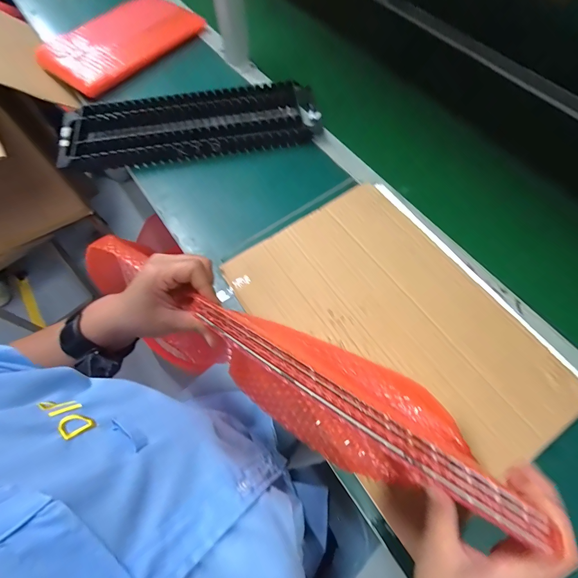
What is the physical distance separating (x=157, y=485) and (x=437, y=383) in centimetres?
37.8

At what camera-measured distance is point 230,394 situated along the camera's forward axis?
59.0 centimetres

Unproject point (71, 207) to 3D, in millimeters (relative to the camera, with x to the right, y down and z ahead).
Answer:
(-563, -212, 803)

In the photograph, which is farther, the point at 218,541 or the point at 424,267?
the point at 424,267

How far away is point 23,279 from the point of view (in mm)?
1288

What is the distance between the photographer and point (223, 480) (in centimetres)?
25.1

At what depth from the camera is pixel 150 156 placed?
54.2cm

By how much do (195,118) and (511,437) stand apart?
0.711 meters

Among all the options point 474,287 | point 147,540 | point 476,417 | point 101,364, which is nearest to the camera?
point 147,540

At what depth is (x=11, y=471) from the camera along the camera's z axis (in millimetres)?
179

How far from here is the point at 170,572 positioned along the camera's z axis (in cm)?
18.5

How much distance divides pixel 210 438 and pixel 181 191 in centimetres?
46.9

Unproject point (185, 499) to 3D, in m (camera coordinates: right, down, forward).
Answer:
(-0.074, 0.151, 0.221)

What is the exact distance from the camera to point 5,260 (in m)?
0.822

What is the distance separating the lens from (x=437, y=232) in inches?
18.88

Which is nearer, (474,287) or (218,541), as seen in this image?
(218,541)

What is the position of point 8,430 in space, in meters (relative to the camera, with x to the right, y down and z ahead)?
(-0.178, 0.090, 0.196)

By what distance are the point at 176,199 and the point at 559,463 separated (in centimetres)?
88.3

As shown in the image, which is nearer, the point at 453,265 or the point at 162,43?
the point at 453,265

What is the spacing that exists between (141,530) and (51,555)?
0.166ft

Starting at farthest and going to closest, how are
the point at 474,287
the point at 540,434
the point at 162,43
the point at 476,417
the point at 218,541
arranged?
the point at 162,43, the point at 474,287, the point at 476,417, the point at 540,434, the point at 218,541

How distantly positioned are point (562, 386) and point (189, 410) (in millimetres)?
434

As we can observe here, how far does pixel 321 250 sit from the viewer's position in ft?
1.564
